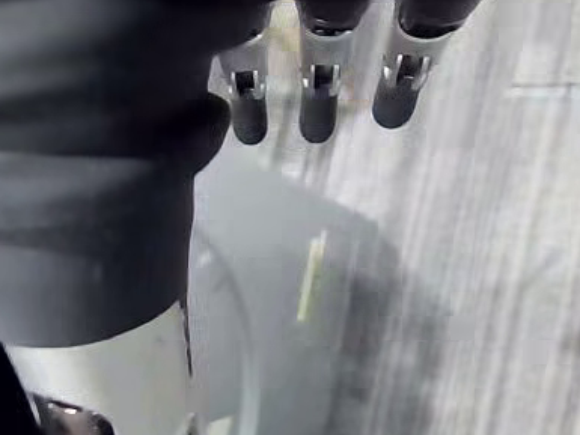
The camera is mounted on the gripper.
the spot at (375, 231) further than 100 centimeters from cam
no

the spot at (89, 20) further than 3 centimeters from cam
yes

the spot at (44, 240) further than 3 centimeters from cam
yes

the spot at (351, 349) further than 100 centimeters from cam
no

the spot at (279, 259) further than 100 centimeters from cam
no

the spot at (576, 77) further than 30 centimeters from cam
yes

